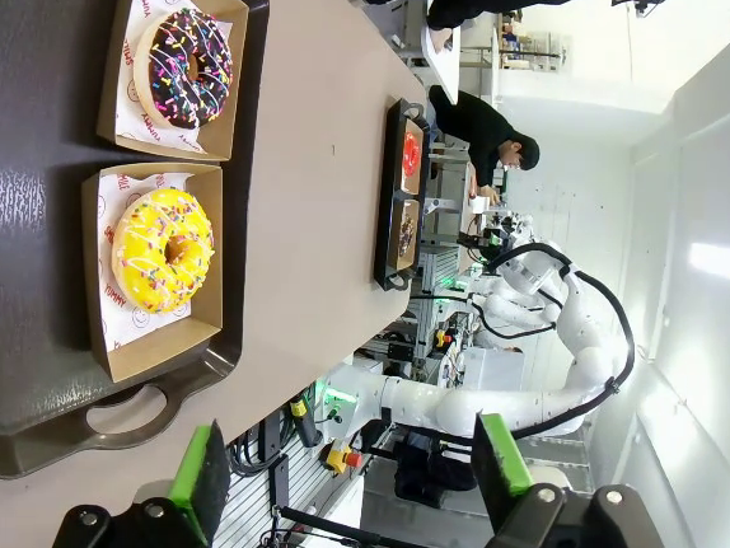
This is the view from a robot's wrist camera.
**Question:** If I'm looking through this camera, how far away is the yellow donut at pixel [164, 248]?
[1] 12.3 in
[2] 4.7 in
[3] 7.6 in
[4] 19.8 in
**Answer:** 1

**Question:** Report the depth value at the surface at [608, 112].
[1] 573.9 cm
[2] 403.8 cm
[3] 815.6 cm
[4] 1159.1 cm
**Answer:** 2

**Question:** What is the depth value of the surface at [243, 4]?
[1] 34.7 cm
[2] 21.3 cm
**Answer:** 1

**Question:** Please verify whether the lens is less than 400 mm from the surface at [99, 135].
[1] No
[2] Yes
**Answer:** 2

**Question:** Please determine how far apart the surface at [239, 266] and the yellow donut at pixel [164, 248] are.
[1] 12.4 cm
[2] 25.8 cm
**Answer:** 1

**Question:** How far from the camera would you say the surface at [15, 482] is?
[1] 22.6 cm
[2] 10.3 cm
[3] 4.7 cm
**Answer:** 1

